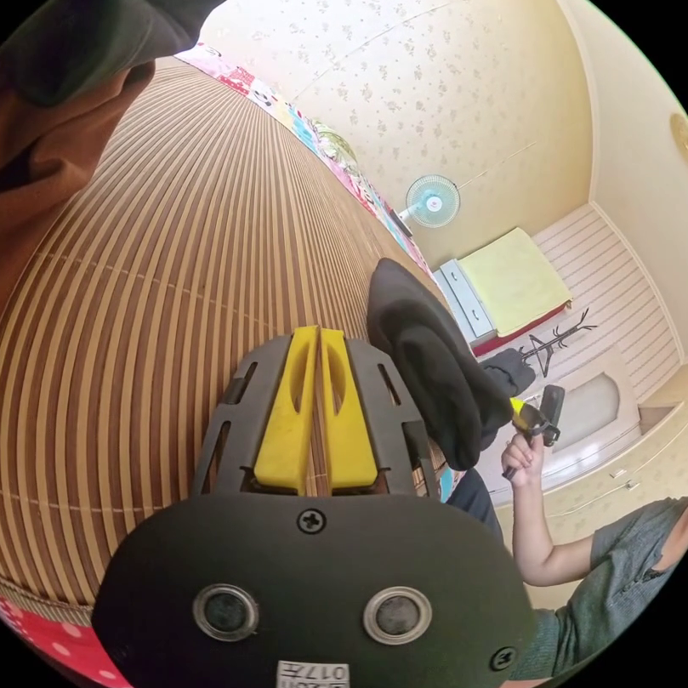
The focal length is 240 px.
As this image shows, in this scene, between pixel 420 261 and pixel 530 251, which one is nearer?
pixel 420 261

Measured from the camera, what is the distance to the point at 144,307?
0.410 feet

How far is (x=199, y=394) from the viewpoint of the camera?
0.138 m

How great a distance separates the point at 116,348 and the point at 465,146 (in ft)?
9.522

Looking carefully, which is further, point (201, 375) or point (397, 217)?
point (397, 217)

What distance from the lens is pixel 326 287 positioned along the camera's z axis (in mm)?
341

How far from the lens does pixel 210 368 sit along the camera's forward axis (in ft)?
0.499

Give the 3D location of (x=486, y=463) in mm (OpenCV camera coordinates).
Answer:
(1989, 1654, 2788)

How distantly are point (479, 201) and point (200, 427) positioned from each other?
340.0 cm

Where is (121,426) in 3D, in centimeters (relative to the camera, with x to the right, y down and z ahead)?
(-11.8, 4.6, 8.9)

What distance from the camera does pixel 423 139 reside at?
1.661m

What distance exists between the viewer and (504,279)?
9.487 ft

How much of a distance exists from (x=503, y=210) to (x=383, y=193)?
71.68 inches

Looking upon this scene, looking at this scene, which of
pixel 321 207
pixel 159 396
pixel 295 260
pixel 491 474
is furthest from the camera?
pixel 491 474

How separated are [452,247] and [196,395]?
366.0cm

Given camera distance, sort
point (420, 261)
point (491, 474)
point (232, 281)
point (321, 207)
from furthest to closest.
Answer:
point (491, 474), point (420, 261), point (321, 207), point (232, 281)

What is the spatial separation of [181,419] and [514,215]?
4017mm

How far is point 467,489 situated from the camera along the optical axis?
2.117ft

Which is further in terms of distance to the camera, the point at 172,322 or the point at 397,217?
the point at 397,217

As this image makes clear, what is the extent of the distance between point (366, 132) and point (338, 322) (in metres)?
2.153

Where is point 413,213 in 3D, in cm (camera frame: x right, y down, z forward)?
(70.0, -125.5, 209.5)

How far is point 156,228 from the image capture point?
0.152 metres

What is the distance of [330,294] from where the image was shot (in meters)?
0.341
